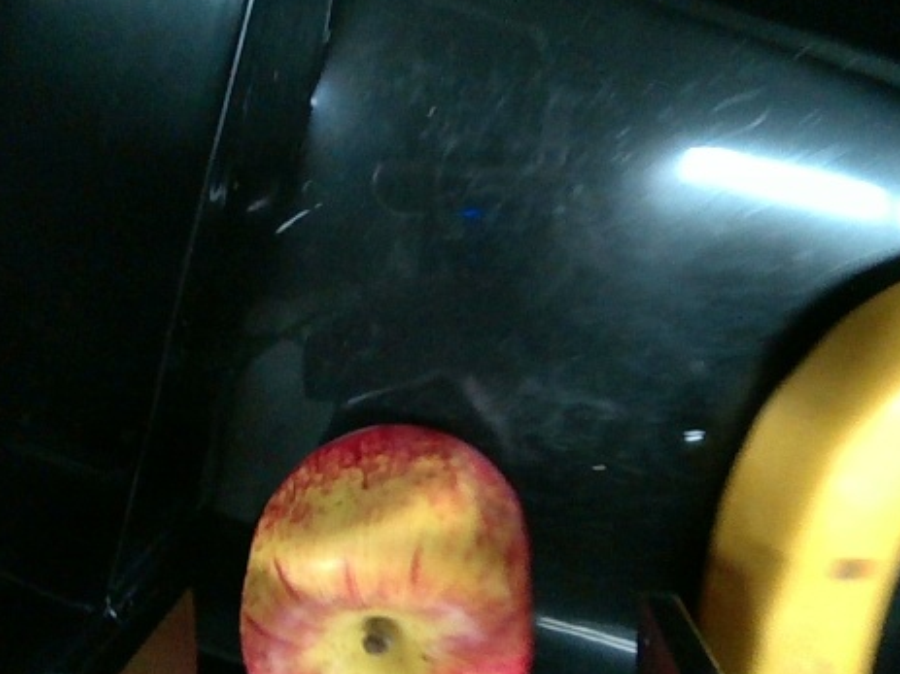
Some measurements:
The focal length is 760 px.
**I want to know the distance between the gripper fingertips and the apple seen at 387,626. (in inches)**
0.5

